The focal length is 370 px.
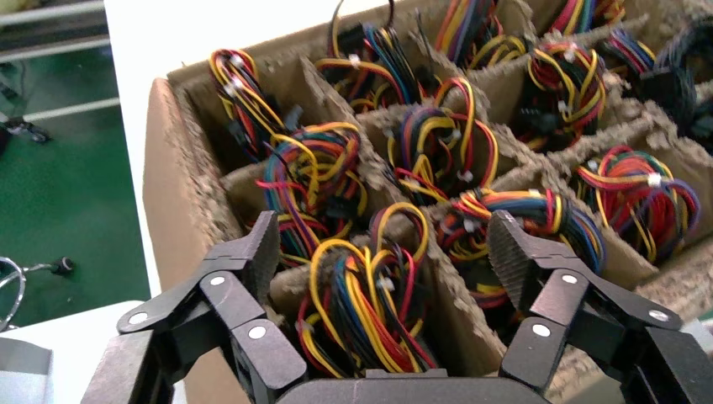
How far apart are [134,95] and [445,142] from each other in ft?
1.952

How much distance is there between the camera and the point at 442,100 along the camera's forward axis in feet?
0.818

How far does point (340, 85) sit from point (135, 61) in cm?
58.2

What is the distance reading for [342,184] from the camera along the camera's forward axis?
235 millimetres

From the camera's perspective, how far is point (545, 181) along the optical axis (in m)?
0.216

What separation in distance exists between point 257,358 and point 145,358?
2.5 centimetres

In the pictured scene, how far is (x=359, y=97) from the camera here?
0.278m

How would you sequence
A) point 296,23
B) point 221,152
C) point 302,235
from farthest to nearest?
point 296,23, point 221,152, point 302,235

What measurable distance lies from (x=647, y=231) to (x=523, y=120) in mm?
118

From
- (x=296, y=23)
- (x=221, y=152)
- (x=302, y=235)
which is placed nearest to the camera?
(x=302, y=235)

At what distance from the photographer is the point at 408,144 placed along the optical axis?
0.212 meters

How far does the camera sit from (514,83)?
0.275 metres

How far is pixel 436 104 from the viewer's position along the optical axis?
0.248m

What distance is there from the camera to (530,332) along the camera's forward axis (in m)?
0.081

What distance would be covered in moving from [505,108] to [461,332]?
7.24 inches

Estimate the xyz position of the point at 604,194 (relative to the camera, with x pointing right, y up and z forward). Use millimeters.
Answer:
(139, 7, 206)

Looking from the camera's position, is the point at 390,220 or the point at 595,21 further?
the point at 595,21

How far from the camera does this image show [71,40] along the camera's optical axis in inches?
45.74

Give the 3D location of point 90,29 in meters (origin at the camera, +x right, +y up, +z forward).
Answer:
(-0.852, 0.559, 1.152)

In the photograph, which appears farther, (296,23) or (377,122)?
(296,23)

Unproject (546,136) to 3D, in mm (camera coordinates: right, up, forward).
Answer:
(139, 51, 269)

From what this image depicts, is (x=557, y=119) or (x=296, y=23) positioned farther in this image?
(x=296, y=23)

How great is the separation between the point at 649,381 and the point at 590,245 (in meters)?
0.121
